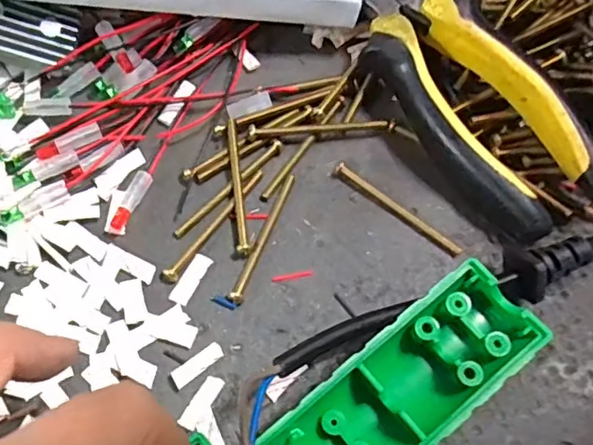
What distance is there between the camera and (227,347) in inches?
8.01

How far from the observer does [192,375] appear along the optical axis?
19.4 cm

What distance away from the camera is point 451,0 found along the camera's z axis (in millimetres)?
233

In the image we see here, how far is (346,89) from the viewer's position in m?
0.247

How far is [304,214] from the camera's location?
0.745 ft

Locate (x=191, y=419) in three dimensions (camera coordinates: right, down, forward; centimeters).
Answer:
(-3.6, 6.6, 18.9)

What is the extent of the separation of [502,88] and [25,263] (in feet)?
0.641

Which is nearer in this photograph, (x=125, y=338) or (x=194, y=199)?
(x=125, y=338)

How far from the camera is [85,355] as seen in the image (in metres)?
0.193

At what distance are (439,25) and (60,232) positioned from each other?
0.168 metres

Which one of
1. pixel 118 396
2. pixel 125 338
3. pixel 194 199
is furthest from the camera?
pixel 194 199

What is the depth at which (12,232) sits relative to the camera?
206 mm

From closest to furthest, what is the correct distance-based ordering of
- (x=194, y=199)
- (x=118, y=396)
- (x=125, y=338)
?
(x=118, y=396)
(x=125, y=338)
(x=194, y=199)

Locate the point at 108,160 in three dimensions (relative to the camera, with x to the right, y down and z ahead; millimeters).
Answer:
(-75, -25, 223)

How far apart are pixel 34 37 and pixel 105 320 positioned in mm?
121

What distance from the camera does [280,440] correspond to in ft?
0.575

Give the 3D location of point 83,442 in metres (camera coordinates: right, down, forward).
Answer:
(-0.041, 0.042, 0.105)

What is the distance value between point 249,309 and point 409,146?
94 millimetres

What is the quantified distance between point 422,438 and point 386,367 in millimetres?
24

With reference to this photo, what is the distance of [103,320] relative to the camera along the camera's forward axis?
0.199m

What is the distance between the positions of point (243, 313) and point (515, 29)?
0.564ft

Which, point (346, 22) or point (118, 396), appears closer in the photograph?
point (118, 396)

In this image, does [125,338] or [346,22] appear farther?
[346,22]
